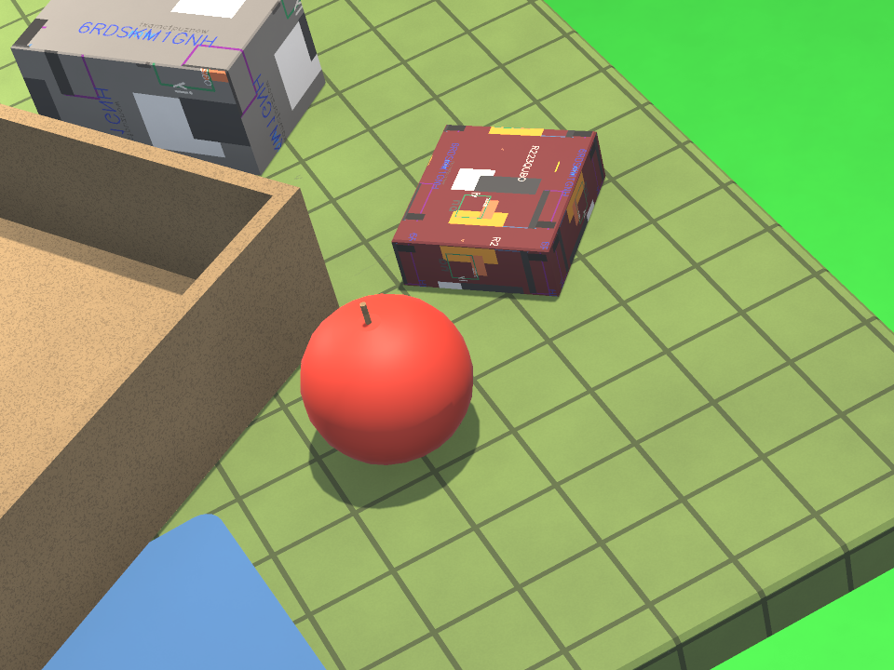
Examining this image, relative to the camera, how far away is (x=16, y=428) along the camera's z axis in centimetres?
93.8

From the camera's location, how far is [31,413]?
94.3 cm

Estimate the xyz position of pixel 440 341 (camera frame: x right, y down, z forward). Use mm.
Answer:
(-3, 3, 851)

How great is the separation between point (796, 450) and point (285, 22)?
0.347 m

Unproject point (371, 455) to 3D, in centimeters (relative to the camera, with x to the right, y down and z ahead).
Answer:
(-3.0, 4.8, 85.7)

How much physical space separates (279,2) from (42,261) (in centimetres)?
16.7

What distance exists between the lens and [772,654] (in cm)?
157.7

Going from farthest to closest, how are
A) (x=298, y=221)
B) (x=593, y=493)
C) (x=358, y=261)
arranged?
(x=358, y=261), (x=298, y=221), (x=593, y=493)

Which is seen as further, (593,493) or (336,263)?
(336,263)

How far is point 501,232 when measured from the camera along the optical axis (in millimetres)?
930

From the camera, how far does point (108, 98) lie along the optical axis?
3.422ft

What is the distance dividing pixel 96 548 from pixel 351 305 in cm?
14.0

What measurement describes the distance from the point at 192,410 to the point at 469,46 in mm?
289

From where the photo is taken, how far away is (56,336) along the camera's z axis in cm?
97.7

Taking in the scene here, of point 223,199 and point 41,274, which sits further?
point 41,274

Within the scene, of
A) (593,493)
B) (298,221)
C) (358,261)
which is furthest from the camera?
(358,261)

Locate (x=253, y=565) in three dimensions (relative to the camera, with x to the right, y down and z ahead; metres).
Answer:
(-0.077, 0.092, 0.861)

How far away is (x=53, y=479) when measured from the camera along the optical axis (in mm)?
818

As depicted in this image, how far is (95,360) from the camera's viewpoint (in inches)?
37.78

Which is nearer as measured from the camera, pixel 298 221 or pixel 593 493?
pixel 593 493

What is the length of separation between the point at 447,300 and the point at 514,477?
0.373 feet

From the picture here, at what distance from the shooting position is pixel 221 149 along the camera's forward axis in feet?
3.397

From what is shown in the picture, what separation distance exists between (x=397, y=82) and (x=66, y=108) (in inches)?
6.44
